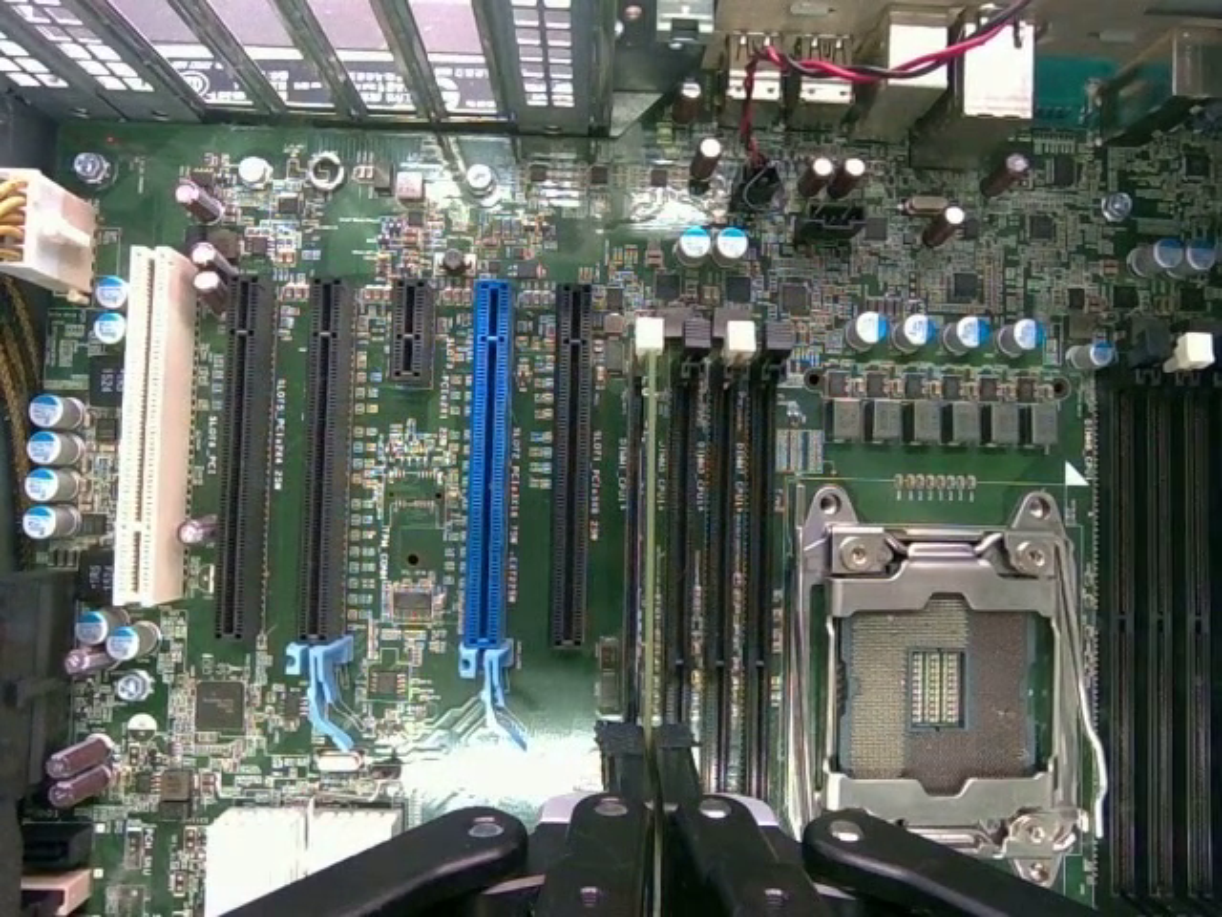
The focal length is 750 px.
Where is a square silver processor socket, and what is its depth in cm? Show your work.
Position in the image: (936, 669)
Endpoints: (794, 680), (1080, 688)
Size in pixels = √((1080 − 794)² + (688 − 680)²) = 286 px
Real size ≈ 7.6 cm
Distance = focal length × real size ÷ size in pixels = 750 × 7.6 ÷ 286 = 19.9 cm
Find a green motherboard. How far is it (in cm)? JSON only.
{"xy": [898, 268], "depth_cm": 20.1}
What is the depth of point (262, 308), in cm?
19.0
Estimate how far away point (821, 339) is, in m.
0.200
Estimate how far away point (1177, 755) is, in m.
0.196
